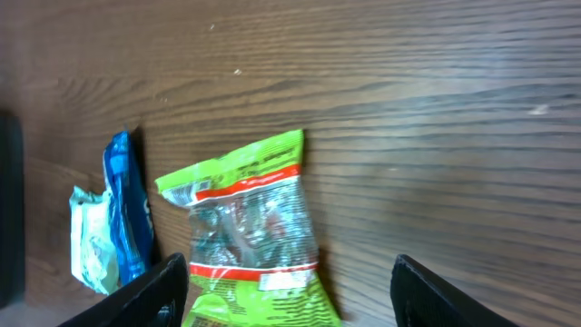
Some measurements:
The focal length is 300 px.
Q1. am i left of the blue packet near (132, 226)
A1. No

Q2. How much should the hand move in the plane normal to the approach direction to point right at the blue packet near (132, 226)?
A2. Left 6.5 in, down 4.7 in

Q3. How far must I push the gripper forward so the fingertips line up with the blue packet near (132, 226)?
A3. Approximately 7.0 in

